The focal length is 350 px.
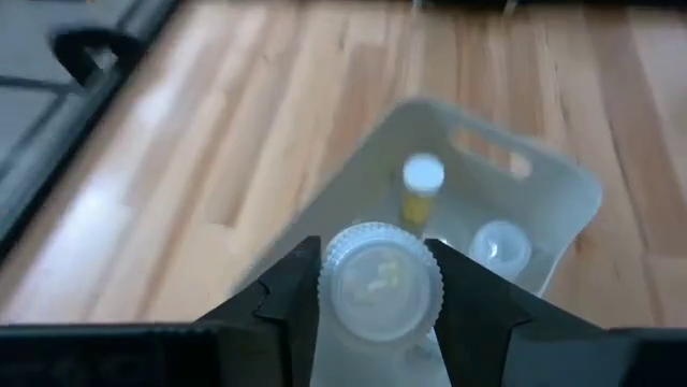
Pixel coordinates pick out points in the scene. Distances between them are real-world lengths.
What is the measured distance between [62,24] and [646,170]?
1.985 ft

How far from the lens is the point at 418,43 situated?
0.386m

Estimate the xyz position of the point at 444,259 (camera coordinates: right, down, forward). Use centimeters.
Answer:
(2.5, 1.6, 8.9)

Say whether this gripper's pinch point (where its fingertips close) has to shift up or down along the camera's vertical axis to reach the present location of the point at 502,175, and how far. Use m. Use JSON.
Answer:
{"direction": "up", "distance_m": 0.034}

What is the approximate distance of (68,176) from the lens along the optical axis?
1.078 feet

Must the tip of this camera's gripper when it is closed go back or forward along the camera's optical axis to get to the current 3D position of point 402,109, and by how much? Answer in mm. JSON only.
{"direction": "forward", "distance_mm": 125}

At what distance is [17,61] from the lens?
1.364 feet

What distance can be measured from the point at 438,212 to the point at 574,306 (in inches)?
4.46

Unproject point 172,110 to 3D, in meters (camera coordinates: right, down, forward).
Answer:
(-0.183, -0.091, 0.363)

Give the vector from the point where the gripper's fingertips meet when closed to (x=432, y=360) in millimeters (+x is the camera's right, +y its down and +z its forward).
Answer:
(46, 88, 117)

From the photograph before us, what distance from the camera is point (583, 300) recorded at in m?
0.239

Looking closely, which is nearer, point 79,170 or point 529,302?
point 529,302

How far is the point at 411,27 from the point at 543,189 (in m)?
0.266

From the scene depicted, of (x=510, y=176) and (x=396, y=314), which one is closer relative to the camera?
(x=396, y=314)

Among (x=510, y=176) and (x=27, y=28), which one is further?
(x=27, y=28)

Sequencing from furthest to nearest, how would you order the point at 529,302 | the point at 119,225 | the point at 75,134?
1. the point at 75,134
2. the point at 119,225
3. the point at 529,302

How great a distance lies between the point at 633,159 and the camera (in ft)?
0.955

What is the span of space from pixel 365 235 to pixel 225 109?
31.7 centimetres

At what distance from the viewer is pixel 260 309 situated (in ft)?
0.210

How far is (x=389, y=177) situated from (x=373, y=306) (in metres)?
0.202

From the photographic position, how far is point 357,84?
362mm

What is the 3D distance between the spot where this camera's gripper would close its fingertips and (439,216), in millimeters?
181

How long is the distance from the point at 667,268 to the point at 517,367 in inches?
10.81

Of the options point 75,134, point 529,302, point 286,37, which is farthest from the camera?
point 286,37

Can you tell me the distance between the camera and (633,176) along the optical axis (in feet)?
0.929

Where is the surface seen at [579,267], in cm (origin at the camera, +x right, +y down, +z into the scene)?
(16.9, 5.1, 25.1)

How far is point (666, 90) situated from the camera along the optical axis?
1.064ft
